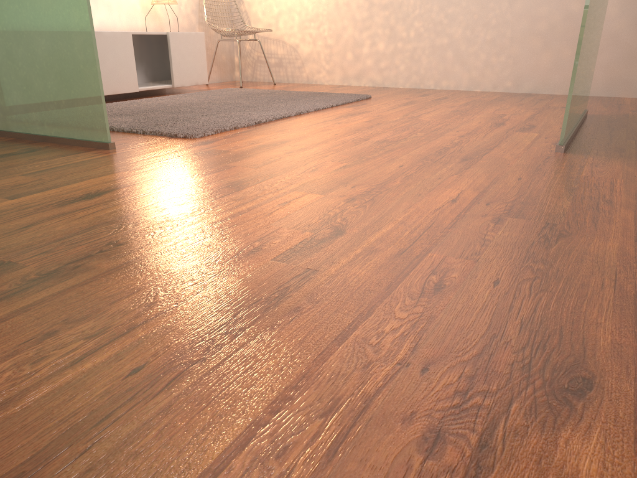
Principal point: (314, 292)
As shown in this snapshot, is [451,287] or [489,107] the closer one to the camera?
[451,287]

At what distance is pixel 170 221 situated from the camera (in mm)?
1353

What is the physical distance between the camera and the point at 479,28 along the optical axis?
440 centimetres

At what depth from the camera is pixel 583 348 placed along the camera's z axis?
805 mm

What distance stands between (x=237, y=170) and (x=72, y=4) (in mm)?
910

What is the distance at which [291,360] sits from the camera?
2.54 feet

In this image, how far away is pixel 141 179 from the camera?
1747mm

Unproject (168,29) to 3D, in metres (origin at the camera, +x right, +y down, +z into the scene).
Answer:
(-1.24, -2.24, 4.67)

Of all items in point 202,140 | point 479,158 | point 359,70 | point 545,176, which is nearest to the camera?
point 545,176

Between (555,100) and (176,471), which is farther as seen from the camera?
(555,100)

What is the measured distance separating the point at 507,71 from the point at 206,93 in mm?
2399

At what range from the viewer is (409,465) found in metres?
0.59

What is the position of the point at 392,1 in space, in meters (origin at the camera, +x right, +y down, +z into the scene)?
(0.66, -2.45, 4.63)

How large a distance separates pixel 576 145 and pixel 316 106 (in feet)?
5.32

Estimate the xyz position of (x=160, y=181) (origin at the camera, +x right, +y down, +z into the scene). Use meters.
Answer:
(-0.48, -0.35, 1.72)

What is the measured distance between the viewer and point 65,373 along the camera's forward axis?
0.74m

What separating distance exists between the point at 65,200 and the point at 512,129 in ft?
6.93

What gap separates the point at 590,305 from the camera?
0.93m

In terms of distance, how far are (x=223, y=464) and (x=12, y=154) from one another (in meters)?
2.00

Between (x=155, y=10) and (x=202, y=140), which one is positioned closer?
(x=202, y=140)

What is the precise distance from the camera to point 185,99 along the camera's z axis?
12.3ft

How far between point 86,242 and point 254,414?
2.44 feet

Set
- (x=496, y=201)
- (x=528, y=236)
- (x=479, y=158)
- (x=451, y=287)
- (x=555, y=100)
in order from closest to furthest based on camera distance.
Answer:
(x=451, y=287) → (x=528, y=236) → (x=496, y=201) → (x=479, y=158) → (x=555, y=100)
